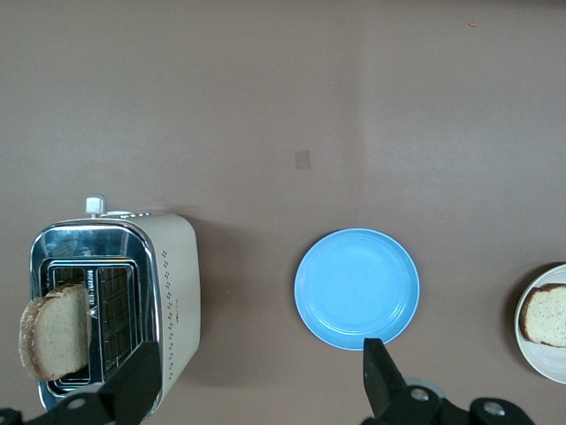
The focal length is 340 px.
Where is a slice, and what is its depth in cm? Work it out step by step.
Location: (56, 320)
Endpoints: (55, 289), (55, 379)
Apparent size = 379 − 289 = 90 px
Actual size ≈ 9.9 cm
Distance = focal length × actual size / apparent size = 340 × 9.9 / 90 = 37.4 cm
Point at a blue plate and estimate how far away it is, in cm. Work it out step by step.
Location: (356, 281)
Endpoints: (294, 289), (418, 289)
Apparent size = 418 − 294 = 124 px
Actual size ≈ 19.8 cm
Distance = focal length × actual size / apparent size = 340 × 19.8 / 124 = 54.3 cm
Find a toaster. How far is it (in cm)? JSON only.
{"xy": [134, 260], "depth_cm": 39.4}
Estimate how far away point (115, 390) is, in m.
0.113
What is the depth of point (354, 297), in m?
0.565
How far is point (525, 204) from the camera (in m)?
0.551
